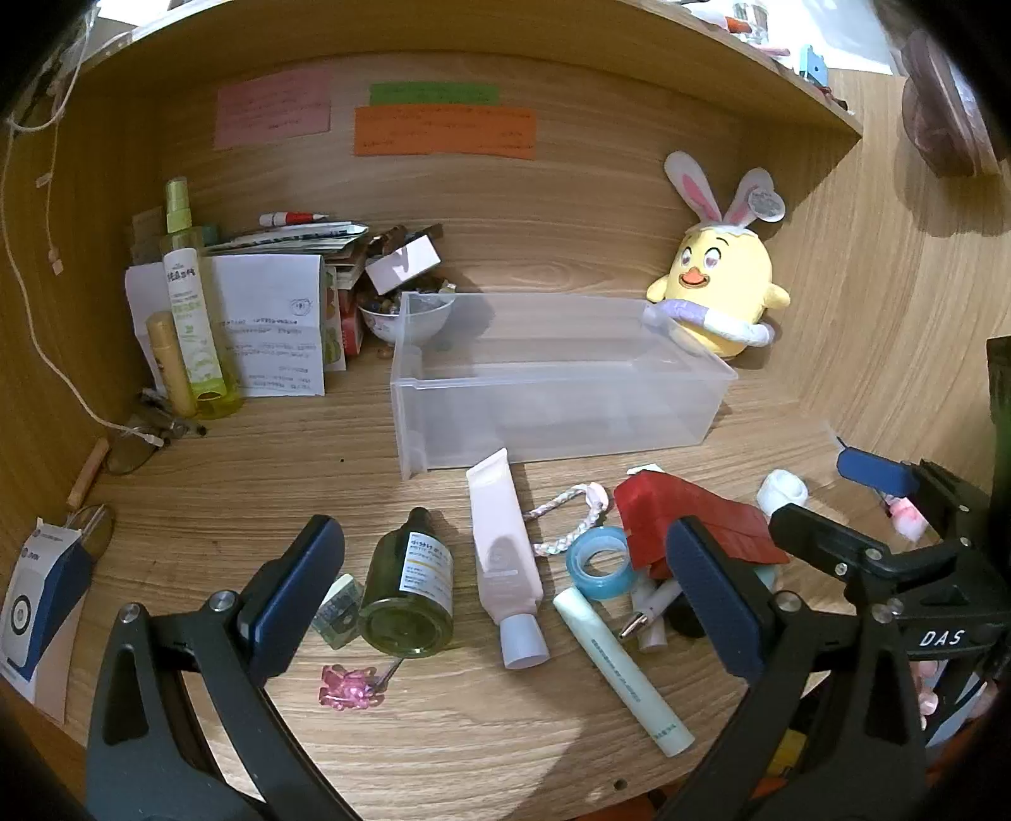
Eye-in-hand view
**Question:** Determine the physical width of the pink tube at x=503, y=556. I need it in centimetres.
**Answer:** In reality, the pink tube at x=503, y=556 is 3.2 cm wide.

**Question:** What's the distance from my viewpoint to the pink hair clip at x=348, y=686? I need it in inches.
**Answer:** The pink hair clip at x=348, y=686 lies at roughly 5.4 in from the camera.

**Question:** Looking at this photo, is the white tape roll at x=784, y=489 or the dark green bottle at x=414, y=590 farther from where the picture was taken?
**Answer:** Of the white tape roll at x=784, y=489 and the dark green bottle at x=414, y=590, the more remote from the camera is the white tape roll.

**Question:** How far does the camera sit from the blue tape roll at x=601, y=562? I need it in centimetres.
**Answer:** The estimated depth of the blue tape roll at x=601, y=562 from the camera is 20.5 cm.

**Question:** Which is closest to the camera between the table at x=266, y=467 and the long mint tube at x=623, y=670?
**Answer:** When the table at x=266, y=467 and the long mint tube at x=623, y=670 are compared by distance to the camera, the closer is the long mint tube.

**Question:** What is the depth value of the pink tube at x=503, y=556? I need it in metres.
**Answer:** In this image, the depth of the pink tube at x=503, y=556 is roughly 0.201 m.

